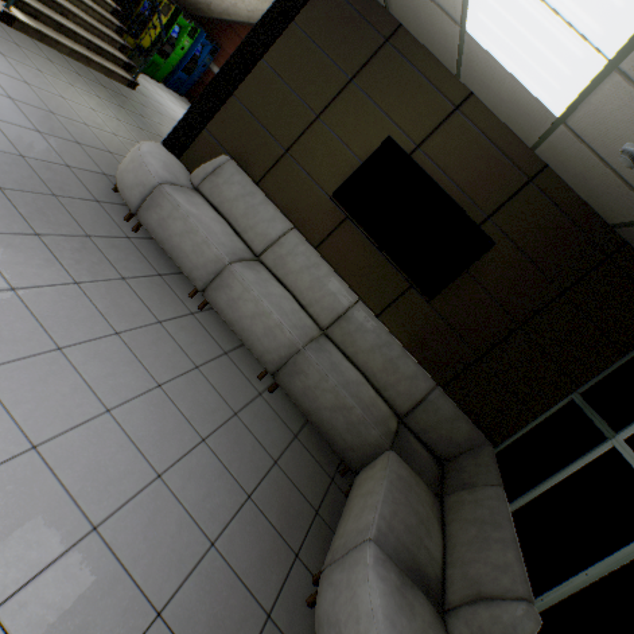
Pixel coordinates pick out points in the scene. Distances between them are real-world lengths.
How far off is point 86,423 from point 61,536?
0.63m

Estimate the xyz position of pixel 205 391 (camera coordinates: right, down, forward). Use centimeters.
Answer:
(-89, 58, 349)

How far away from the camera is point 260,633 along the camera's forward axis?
8.05 feet

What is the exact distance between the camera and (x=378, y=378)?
4.47 metres

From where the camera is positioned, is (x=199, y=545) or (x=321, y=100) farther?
(x=321, y=100)

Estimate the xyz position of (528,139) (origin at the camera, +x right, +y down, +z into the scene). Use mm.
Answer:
(1927, -1631, 3825)

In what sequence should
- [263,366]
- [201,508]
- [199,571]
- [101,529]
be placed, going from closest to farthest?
[101,529] → [199,571] → [201,508] → [263,366]

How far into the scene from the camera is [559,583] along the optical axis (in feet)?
8.71

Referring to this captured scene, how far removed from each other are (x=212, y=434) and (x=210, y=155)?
3238 millimetres

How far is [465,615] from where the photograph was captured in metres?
2.60

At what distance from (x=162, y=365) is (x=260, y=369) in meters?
1.23

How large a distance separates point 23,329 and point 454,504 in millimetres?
3392

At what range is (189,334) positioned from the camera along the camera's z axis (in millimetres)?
3850

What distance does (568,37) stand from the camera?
7.17 ft

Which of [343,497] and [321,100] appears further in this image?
[321,100]

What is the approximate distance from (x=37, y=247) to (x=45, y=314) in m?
0.69

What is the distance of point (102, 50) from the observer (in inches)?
282

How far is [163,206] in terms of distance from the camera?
163 inches

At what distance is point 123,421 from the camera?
269cm

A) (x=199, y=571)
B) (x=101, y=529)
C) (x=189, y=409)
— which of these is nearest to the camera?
(x=101, y=529)

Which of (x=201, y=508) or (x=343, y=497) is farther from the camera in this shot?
(x=343, y=497)

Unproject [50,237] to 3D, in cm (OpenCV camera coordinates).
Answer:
(-209, -63, 333)

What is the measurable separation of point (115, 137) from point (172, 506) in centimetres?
507
